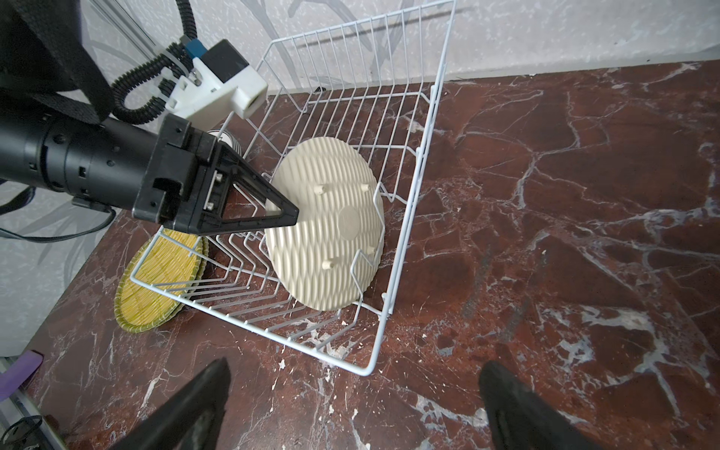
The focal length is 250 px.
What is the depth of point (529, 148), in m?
0.344
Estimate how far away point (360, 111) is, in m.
0.488
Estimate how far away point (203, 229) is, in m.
0.179
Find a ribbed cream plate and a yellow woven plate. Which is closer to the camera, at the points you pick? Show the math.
Ribbed cream plate: at (323, 177), depth ≈ 25.7 cm
Yellow woven plate: at (143, 308), depth ≈ 41.9 cm
Comparison: 25.7 < 41.9
Answer: ribbed cream plate
